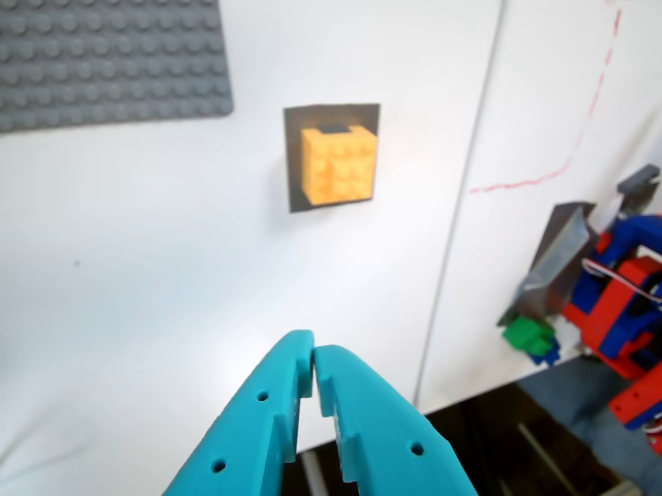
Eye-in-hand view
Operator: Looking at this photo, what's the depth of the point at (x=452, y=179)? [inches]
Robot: 8.4
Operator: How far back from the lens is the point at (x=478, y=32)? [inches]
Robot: 6.7
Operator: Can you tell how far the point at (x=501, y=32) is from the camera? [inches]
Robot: 6.9
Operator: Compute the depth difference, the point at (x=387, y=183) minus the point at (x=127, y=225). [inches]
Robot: 1.4
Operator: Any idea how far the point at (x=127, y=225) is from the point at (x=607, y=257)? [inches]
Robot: 12.5
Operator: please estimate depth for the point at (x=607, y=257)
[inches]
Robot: 10.7
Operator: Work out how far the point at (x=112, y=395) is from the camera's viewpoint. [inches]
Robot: 8.4
